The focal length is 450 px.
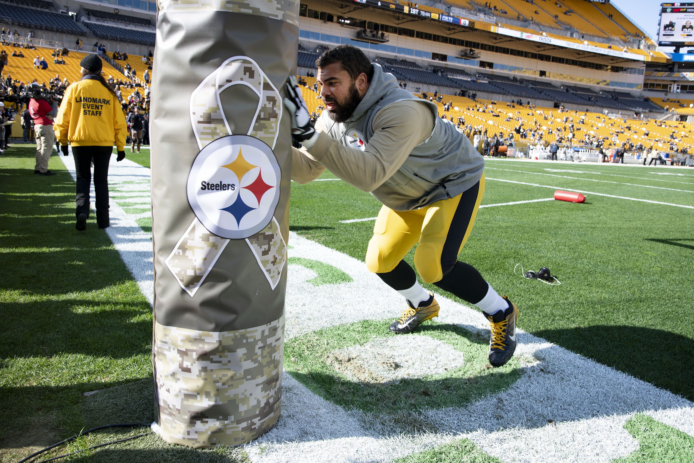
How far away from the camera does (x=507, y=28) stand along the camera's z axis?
51750 millimetres

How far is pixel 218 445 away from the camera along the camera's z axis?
1.82 meters

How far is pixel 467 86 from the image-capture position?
50812mm

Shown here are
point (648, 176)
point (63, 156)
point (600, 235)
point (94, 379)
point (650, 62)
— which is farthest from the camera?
point (650, 62)

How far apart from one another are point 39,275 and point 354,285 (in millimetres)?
2661

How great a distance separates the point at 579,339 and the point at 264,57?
270 cm

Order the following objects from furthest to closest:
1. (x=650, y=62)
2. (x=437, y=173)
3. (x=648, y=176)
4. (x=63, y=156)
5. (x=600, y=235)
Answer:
1. (x=650, y=62)
2. (x=648, y=176)
3. (x=63, y=156)
4. (x=600, y=235)
5. (x=437, y=173)

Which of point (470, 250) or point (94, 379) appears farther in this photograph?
point (470, 250)

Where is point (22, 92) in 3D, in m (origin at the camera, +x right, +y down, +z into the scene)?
(-13.71, -5.89, 19.02)

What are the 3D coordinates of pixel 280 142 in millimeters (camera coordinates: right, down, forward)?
(-277, -371, 1866)

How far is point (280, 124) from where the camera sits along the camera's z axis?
1851 millimetres

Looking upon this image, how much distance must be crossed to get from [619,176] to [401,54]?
36.2 m

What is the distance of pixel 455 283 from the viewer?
274cm

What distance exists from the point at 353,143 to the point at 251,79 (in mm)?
971

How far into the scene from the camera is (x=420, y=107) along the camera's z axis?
237cm

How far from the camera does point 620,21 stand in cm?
6350

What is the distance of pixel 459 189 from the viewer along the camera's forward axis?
2.80 metres

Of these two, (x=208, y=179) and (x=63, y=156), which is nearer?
(x=208, y=179)

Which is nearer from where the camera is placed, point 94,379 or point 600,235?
point 94,379

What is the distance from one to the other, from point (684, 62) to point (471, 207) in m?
76.2

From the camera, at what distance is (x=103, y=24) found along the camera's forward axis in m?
36.9

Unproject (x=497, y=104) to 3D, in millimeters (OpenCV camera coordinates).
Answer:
(16801, -14166, 50250)

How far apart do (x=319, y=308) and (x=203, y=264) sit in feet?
5.80
